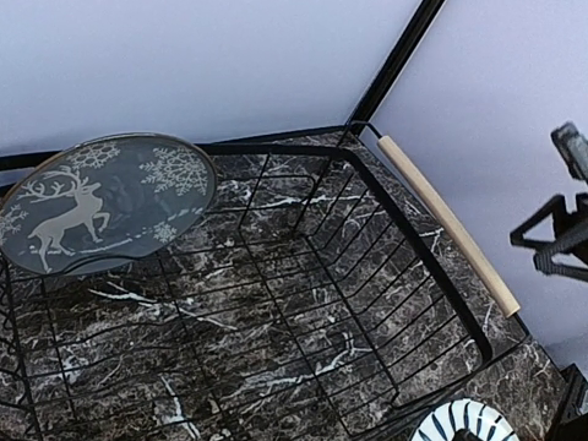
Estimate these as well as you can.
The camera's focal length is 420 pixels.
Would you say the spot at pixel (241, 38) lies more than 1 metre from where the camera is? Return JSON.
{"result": false}
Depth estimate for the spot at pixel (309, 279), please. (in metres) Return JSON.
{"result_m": 0.559}
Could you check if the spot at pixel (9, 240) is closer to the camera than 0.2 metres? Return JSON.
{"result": false}
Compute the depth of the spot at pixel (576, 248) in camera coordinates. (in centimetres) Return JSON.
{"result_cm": 36.5}
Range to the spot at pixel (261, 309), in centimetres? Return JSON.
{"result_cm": 49.3}
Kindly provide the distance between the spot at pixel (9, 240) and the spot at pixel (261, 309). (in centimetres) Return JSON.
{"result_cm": 29.4}
